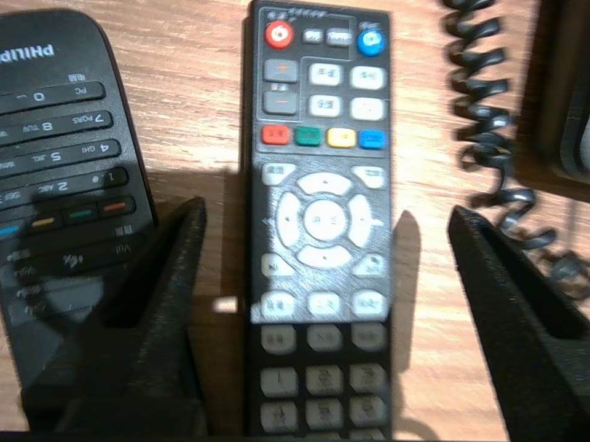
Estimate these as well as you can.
1. Could you estimate how far the remote seen at x=320, y=257 is from the camera?
119mm.
2. Could you estimate how far point x=539, y=41 is from the camera?
152mm.
3. Could you estimate how far point x=316, y=277 is from the camera?
119mm.
4. Could you estimate how far point x=551, y=187 is from the camera?
154mm.
